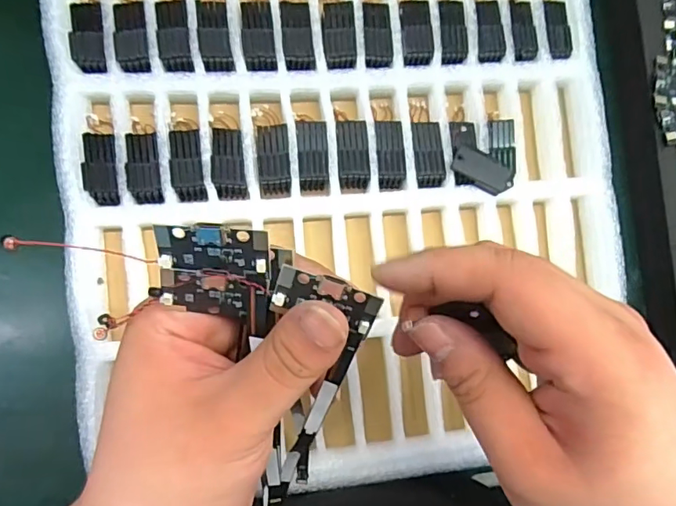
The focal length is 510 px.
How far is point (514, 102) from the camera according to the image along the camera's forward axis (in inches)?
13.75

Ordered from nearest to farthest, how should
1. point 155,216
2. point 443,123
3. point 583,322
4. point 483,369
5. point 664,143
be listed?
1. point 583,322
2. point 483,369
3. point 155,216
4. point 443,123
5. point 664,143

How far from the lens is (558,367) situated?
0.499 ft

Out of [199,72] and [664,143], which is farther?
[664,143]

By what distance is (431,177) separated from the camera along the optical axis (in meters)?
0.332

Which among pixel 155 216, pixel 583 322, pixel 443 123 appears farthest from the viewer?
pixel 443 123

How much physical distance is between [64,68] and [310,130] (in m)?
0.146

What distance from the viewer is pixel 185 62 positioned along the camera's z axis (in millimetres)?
322

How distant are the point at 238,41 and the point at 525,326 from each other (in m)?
0.258

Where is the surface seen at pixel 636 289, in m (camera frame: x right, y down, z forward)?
(0.241, 0.032, 0.413)

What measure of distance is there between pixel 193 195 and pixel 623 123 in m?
0.341

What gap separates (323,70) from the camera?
1.095ft

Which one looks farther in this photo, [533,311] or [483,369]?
[483,369]

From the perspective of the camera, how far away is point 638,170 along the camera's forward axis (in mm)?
407

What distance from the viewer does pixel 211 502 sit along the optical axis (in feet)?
0.528

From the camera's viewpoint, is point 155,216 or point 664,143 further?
point 664,143

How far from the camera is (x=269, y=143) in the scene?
0.320 metres

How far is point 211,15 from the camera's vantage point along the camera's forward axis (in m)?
0.329

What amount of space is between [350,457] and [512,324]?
0.583 ft

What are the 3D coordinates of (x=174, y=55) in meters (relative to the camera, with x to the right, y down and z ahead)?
(-0.099, -0.117, 0.321)

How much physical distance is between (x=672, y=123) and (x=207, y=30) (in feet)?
1.089

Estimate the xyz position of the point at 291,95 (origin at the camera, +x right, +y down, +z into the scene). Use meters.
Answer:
(-0.030, -0.096, 0.330)
